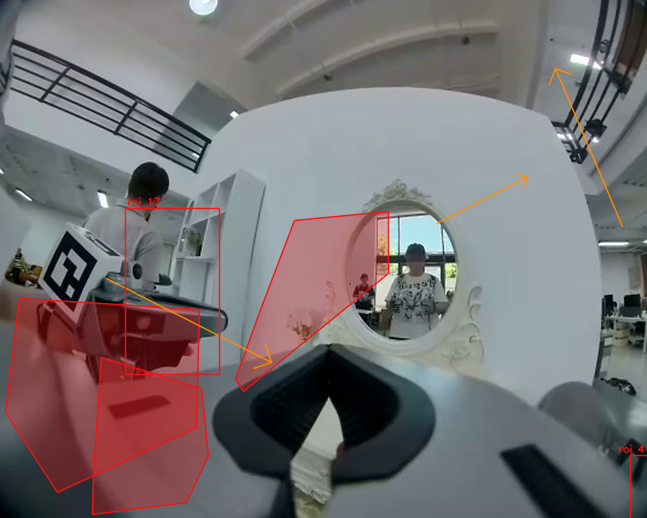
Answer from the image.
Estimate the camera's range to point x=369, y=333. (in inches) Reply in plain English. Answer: It's about 28 inches away.
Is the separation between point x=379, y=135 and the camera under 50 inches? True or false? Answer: True
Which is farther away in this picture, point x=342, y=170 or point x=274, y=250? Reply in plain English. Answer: Point x=274, y=250 is the farther one.
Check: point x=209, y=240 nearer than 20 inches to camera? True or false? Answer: False
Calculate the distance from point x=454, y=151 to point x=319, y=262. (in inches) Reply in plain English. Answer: Roughly 34 inches in a straight line.
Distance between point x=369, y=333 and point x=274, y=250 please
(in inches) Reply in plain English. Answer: Roughly 30 inches in a straight line.
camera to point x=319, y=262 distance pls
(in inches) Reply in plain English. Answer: Roughly 37 inches from the viewpoint.
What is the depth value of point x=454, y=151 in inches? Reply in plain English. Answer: Around 26 inches.
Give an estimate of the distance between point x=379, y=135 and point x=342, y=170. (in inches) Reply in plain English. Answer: Looks like 12 inches.
